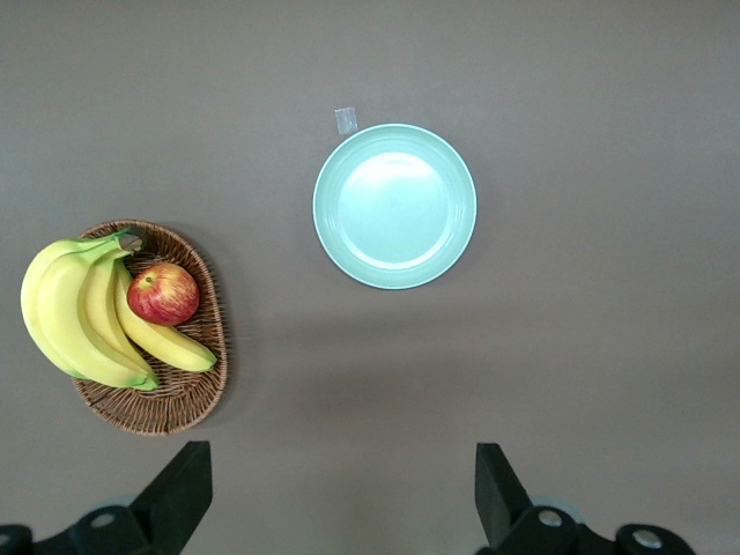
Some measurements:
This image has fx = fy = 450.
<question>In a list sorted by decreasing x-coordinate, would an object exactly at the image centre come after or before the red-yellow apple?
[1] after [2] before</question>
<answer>2</answer>
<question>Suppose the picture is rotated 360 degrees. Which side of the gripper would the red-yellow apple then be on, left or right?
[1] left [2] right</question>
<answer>1</answer>
